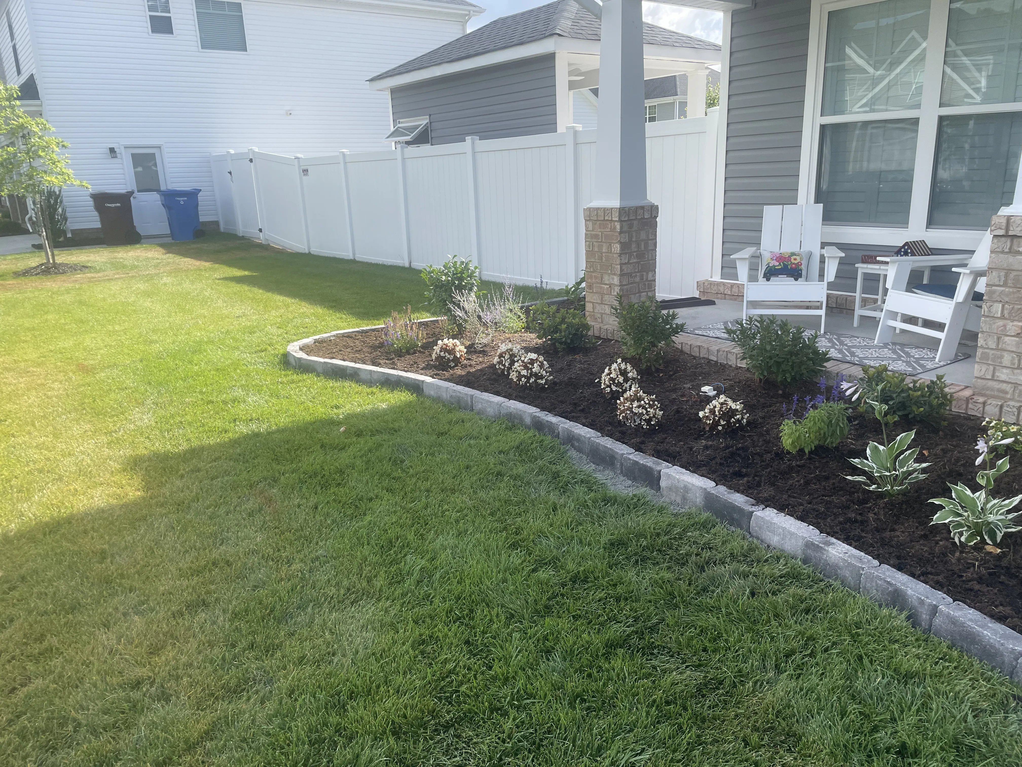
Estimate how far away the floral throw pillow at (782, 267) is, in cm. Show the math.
Edge pixels: (763, 269), (803, 269)
Real size ~ 32.2 cm
Size in the image = 803 - 763 = 40 px
Focal length ~ 710 px
Depth = focal length * real size / size in the image = 710 * 32.2 / 40 = 571.6 cm
